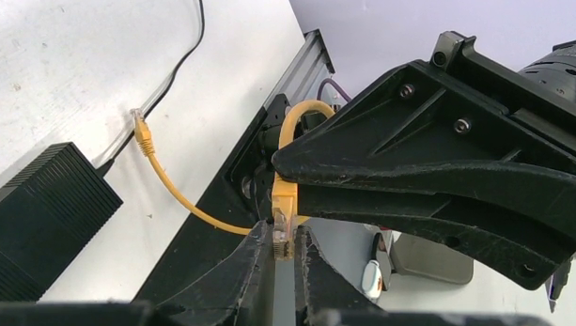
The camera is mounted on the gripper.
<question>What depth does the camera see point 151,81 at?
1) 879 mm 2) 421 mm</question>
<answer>2</answer>
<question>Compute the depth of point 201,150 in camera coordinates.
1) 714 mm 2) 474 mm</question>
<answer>2</answer>
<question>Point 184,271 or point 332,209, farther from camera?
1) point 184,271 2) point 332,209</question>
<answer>1</answer>
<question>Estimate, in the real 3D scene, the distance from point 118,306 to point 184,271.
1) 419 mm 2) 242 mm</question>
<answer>1</answer>
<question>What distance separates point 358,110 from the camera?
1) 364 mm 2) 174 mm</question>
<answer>2</answer>
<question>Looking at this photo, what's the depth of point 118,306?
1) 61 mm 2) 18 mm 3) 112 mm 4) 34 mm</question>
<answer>4</answer>
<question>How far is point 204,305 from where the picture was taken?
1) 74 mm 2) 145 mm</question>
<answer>1</answer>
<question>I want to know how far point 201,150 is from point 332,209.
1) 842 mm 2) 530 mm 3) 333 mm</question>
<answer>3</answer>
